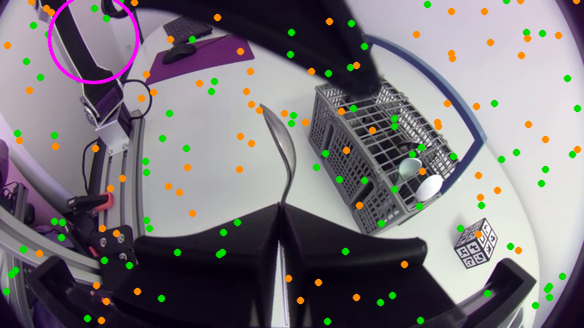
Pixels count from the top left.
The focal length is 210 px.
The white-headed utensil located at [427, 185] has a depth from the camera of 17 centimetres.
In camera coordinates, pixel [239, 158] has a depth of 36 centimetres.
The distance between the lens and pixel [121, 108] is 30 centimetres.
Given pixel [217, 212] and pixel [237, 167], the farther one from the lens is pixel [237, 167].
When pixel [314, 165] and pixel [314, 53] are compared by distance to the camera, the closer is pixel [314, 53].
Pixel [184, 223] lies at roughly 28 centimetres from the camera.
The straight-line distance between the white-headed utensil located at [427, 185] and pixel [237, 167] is 28 centimetres.
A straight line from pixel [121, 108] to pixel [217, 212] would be 27 centimetres long.
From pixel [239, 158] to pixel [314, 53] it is 30 centimetres.
